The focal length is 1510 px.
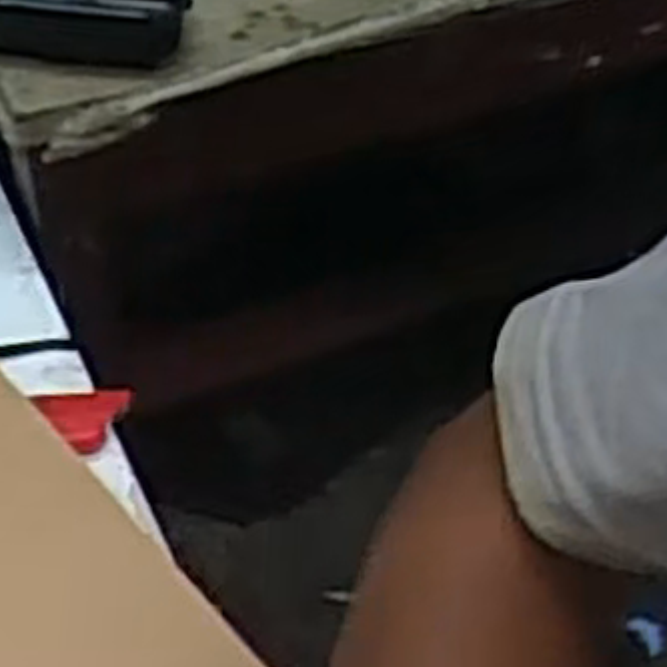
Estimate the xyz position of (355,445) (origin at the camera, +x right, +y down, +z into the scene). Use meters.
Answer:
(0.020, 0.105, 1.440)

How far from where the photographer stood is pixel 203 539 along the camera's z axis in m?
1.385

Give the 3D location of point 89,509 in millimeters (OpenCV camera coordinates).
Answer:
(-87, 62, 539)

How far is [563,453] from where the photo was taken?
39.9 cm

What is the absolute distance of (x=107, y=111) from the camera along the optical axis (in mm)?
642

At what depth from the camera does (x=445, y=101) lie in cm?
76.0

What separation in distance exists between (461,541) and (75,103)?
0.290 m

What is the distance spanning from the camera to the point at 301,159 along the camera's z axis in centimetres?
75.6

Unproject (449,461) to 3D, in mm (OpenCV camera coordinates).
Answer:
(35, 38, 466)

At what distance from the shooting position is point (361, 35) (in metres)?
0.676

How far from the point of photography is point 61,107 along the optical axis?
63.8cm

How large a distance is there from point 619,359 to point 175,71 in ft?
1.039

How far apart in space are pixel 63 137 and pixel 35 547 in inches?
7.60

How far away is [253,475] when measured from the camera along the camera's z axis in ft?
4.553

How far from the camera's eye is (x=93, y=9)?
67.0 centimetres
